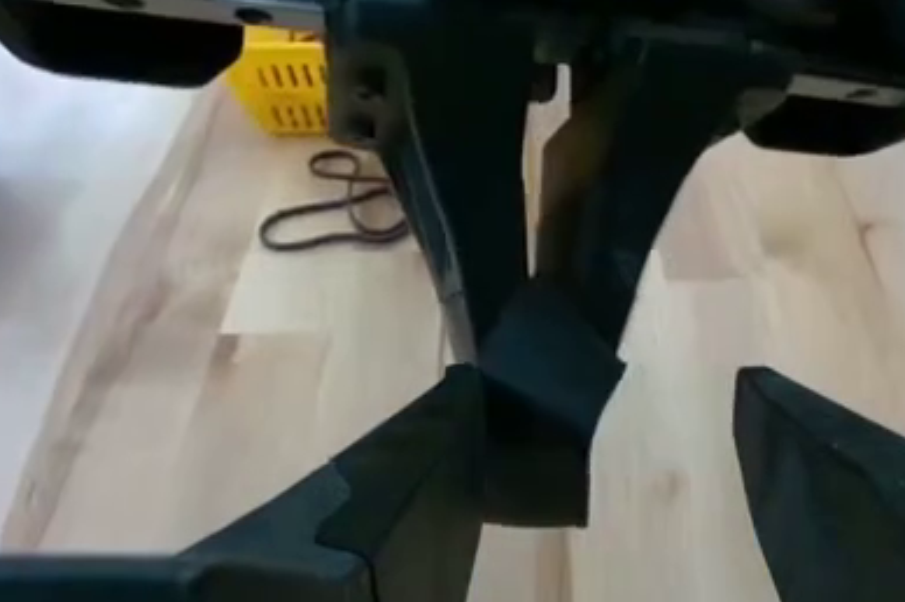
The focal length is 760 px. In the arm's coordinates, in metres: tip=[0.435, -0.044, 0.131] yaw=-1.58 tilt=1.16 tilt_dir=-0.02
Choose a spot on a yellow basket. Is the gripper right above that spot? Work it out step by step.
Yellow basket: at (288, 73)
Where the gripper would land: (613, 416)
Gap right in the picture ~ -0.125 m
Gap up in the picture ~ 0.241 m
Picture right, in the arm's axes = (cos(yaw), sin(yaw)) = (cos(-1.58), sin(-1.58)) = (-0.009, -1.000)
Picture up, in the arm's axes = (-sin(yaw), cos(yaw)) = (1.000, -0.009)
Move = gap right * picture right + gap up * picture up = -0.125 * (-0.009, -1.000) + 0.241 * (1.000, -0.009) = (0.242, 0.123) m
Goal = tip + move = (0.435, -0.044) + (0.242, 0.123) = (0.677, 0.079) m
Distance to move = sqrt(0.242**2 + 0.123**2) = 0.271 m
Lined up (within 0.02 m)? 0.271 >= 0.02, so no
